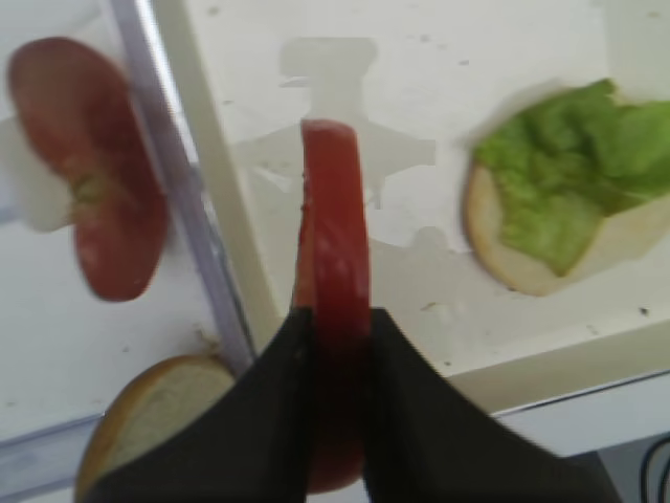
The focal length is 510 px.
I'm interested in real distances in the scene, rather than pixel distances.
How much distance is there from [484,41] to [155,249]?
157 mm

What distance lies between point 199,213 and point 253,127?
4.5 centimetres

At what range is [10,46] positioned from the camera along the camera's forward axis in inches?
8.29

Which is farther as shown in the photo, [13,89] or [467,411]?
[13,89]

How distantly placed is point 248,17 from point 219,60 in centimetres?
2.1

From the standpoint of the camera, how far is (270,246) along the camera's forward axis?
0.237 metres

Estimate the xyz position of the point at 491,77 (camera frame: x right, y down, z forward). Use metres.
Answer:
(0.065, -0.063, 0.215)

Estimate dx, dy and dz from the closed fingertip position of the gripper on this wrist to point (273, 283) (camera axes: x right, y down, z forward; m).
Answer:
(-0.031, -0.002, 0.121)

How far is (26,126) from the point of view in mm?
161

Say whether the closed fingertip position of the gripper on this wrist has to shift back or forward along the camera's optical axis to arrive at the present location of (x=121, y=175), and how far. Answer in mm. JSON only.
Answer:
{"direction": "forward", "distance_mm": 64}

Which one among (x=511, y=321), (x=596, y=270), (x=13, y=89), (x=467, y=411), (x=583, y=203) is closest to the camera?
(x=467, y=411)

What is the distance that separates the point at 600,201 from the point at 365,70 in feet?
0.354

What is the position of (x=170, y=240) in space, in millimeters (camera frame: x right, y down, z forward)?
(-76, 6, 236)

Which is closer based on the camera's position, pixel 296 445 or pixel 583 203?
pixel 296 445

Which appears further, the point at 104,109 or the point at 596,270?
the point at 596,270

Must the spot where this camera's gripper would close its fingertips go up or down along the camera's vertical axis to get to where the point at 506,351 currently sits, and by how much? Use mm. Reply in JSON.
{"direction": "down", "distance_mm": 34}

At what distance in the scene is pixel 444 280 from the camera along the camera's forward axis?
24.3 centimetres

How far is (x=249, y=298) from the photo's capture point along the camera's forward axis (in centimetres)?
24.0

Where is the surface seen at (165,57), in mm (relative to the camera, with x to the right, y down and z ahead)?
(-70, -70, 211)

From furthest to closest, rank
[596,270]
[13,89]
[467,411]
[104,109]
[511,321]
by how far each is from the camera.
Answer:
[511,321], [596,270], [104,109], [13,89], [467,411]

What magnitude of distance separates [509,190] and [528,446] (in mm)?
158

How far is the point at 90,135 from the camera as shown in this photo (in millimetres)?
173

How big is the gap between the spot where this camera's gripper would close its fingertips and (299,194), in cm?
11.8

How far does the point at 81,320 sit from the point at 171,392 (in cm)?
7.2

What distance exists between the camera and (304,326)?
10.5 centimetres

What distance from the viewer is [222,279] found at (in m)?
0.237

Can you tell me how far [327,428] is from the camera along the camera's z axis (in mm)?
106
